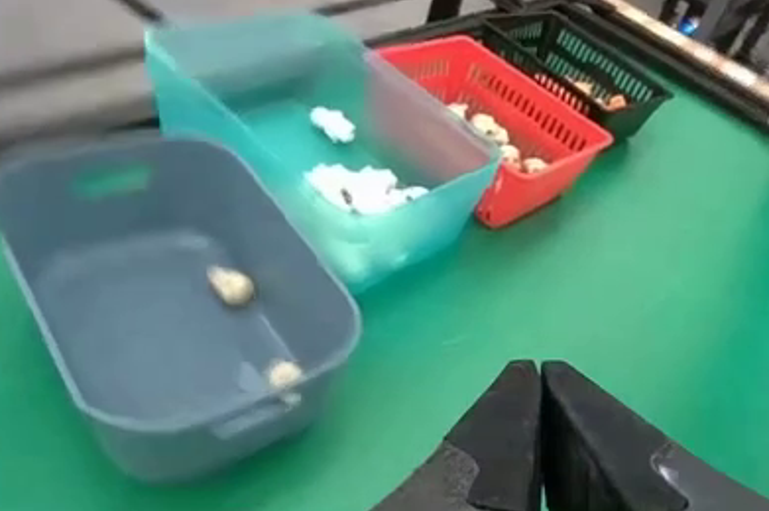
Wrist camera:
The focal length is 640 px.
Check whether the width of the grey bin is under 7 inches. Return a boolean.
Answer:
True
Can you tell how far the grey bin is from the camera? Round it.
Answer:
~12 inches.
